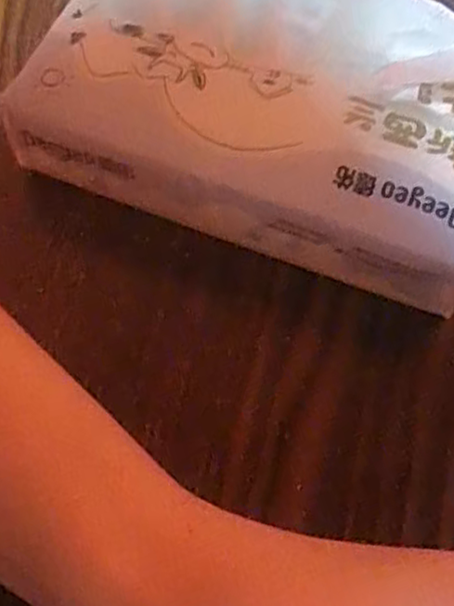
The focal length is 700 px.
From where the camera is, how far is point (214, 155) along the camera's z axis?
0.202 metres

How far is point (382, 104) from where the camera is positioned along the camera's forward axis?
20.4 cm

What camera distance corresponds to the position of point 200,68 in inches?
8.18

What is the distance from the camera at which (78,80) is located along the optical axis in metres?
0.207

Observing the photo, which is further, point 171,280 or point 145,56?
point 171,280

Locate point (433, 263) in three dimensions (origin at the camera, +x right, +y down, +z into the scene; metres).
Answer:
(0.056, -0.011, 0.192)

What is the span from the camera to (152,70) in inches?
8.14

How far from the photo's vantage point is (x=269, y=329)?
223 mm

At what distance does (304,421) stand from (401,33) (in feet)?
0.402

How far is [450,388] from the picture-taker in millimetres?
216

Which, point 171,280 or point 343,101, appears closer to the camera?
point 343,101

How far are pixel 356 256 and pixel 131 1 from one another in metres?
0.104

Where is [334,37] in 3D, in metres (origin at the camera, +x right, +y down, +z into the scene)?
(0.033, -0.082, 0.218)

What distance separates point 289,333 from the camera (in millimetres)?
222

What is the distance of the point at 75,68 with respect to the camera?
208 mm

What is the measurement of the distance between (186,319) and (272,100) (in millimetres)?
72

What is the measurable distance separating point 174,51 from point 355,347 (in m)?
0.105

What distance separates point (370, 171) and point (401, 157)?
0.42 inches

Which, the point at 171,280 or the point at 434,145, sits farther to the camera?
the point at 171,280

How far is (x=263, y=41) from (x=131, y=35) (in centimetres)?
4.0

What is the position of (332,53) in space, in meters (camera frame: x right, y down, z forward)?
(0.032, -0.076, 0.215)
